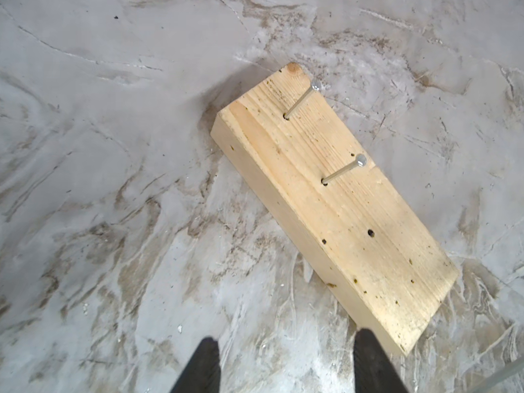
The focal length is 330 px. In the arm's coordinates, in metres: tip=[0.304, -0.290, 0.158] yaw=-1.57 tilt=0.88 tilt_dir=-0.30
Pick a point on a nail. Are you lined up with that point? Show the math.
Nail: at (325, 180)
Where the gripper would land if lowered straight down: (204, 323)
Offset right in the picture ≈ 0.071 m
Offset up in the picture ≈ 0.086 m
Picture right, in the arm's axes = (cos(yaw), sin(yaw)) = (cos(-1.57), sin(-1.57)) = (0.001, -1.000)
Picture up, in the arm's axes = (-sin(yaw), cos(yaw)) = (1.000, 0.001)
Move = offset right × picture right + offset up × picture up = 0.071 × (0.001, -1.000) + 0.086 × (1.000, 0.001) = (0.086, -0.071) m
Target = tip + move = (0.304, -0.290) + (0.086, -0.071) = (0.390, -0.361) m
Distance to move = √(0.086² + (-0.071)²) = 0.112 m
Lined up (within 0.02 m)? 0.112 ≥ 0.02, so no
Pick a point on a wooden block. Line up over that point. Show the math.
Wooden block: at (368, 246)
Where the gripper would land if lowered straight down: (204, 323)
Offset right in the picture ≈ 0.105 m
Offset up in the picture ≈ 0.046 m
Picture right, in the arm's axes = (cos(yaw), sin(yaw)) = (cos(-1.57), sin(-1.57)) = (0.001, -1.000)
Picture up, in the arm's axes = (-sin(yaw), cos(yaw)) = (1.000, 0.001)
Move = offset right × picture right + offset up × picture up = 0.105 × (0.001, -1.000) + 0.046 × (1.000, 0.001) = (0.046, -0.105) m
Target = tip + move = (0.304, -0.290) + (0.046, -0.105) = (0.350, -0.395) m
Distance to move = √(0.046² + (-0.105)²) = 0.115 m
Lined up to begin with (within 0.02 m)? 0.115 ≥ 0.02, so no
